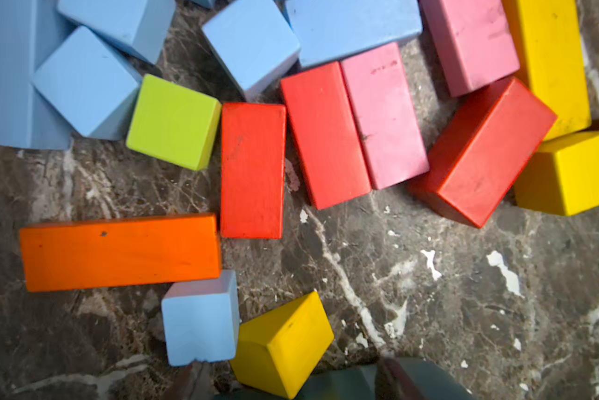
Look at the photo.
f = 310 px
For a 1.9cm opening, is the orange bar @ x=144, y=251 narrow enough? True or false?
False.
The orange bar @ x=144, y=251 — how long is it in centimeters?
About 9.0cm.
